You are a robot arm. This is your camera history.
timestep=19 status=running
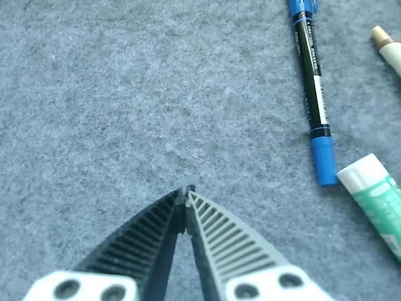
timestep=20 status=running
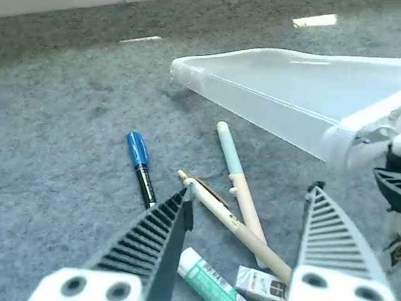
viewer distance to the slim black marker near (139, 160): 26.8 centimeters.
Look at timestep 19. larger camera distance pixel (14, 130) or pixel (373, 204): Pixel (14, 130).
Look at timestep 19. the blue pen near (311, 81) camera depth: 16.4 centimeters.
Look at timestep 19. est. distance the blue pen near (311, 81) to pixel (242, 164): 6.2 centimeters.
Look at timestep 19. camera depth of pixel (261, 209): 15.8 centimeters.
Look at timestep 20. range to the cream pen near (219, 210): 23.8 centimeters.
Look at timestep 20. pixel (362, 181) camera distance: 25.6 centimeters.
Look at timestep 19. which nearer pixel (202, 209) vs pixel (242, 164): Pixel (202, 209).
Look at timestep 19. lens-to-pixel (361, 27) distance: 16.5 centimeters.
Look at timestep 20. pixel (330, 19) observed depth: 40.1 centimeters.
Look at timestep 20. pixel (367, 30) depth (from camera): 38.5 centimeters.
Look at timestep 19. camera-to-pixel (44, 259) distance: 18.4 centimeters.
